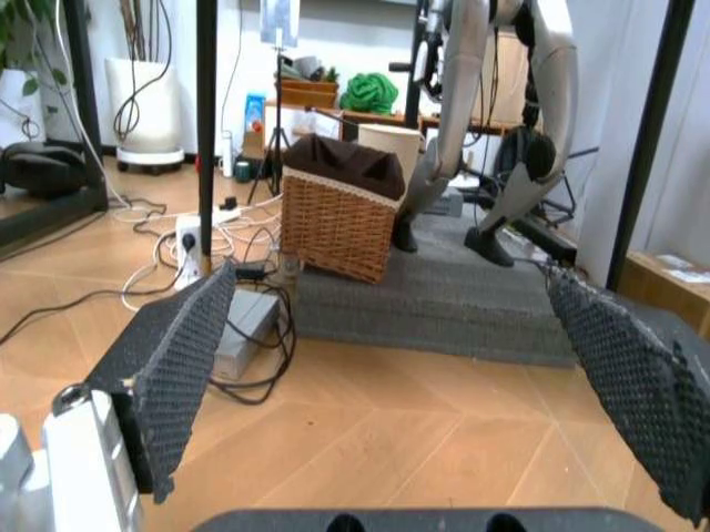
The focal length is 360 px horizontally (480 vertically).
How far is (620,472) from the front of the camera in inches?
27.31

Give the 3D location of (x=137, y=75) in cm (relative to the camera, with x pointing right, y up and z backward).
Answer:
(-124.3, 83.3, -205.5)

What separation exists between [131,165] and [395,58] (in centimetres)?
180.9

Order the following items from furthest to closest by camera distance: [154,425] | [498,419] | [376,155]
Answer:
[376,155] > [498,419] > [154,425]

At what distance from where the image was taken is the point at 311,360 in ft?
2.92

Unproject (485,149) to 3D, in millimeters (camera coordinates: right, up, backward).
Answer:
(872, 582, -2333)

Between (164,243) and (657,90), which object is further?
(164,243)

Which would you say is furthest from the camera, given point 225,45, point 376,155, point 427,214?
point 225,45

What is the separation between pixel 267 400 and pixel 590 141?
1.82 metres

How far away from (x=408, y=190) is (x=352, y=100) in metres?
1.25

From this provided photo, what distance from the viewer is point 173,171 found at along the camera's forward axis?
2.38 m

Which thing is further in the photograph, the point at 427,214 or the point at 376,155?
the point at 427,214

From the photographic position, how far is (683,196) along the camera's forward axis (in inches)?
43.19

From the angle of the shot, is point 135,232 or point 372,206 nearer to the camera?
point 372,206

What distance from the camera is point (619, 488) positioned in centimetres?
66.5

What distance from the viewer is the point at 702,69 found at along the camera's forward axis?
41.66 inches

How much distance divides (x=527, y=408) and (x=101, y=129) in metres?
2.93

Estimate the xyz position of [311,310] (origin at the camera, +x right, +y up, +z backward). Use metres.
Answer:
(-0.108, -0.086, -0.954)

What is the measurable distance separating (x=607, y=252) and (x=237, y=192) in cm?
186.3

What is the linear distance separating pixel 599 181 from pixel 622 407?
176.9 cm

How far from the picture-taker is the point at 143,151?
2169mm

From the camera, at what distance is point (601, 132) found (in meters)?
1.70

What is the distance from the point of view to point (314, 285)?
0.95 metres
